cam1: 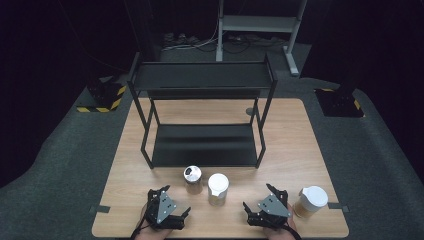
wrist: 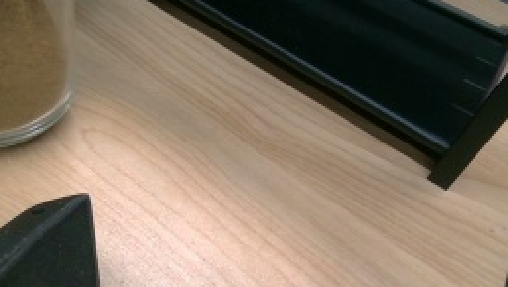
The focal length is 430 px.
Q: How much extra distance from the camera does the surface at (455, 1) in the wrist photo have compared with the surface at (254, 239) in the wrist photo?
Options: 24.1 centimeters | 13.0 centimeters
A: 24.1 centimeters
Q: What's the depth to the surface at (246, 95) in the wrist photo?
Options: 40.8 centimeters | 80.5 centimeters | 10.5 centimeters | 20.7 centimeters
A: 20.7 centimeters
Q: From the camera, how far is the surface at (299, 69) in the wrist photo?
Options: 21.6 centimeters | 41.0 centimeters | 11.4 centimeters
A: 21.6 centimeters
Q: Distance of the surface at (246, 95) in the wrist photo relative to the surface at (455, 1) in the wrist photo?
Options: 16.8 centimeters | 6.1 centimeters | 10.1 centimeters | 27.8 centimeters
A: 27.8 centimeters
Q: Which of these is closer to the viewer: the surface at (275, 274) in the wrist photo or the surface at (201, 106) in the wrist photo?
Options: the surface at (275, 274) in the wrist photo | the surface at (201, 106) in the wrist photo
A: the surface at (275, 274) in the wrist photo
